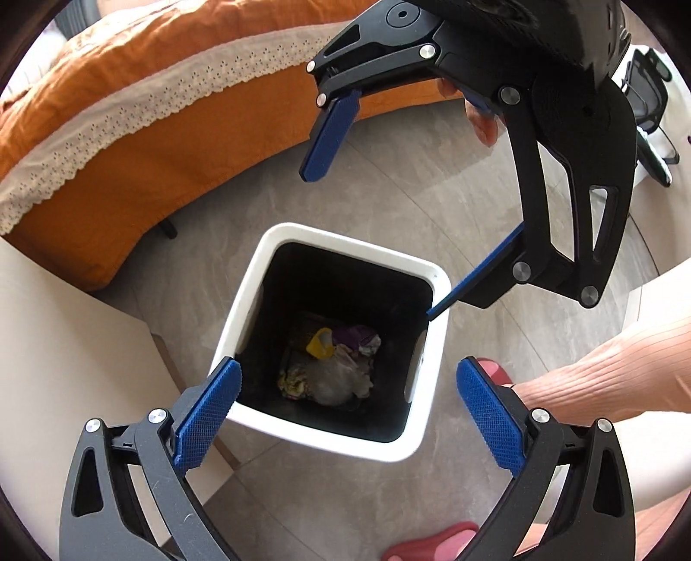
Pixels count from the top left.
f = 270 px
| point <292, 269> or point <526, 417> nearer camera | point <526, 417> |
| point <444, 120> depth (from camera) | 82.5 centimeters |
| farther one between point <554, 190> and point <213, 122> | point <554, 190> |
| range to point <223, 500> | 37.6 centimeters |
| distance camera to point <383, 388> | 38.9 centimeters |
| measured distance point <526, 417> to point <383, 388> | 34.2 centimeters |
